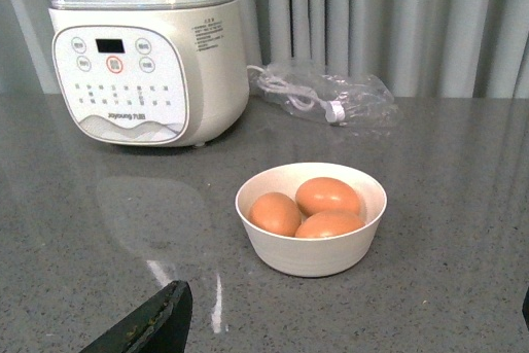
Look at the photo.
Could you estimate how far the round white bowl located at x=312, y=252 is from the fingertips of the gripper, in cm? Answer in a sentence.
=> The Euclidean distance from the gripper fingertips to the round white bowl located at x=312, y=252 is 18.8 cm.
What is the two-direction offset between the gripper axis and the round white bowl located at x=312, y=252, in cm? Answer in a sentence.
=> The alignment correction needed for the round white bowl located at x=312, y=252 in the gripper's own frame is 1.2 cm left and 10.6 cm down.
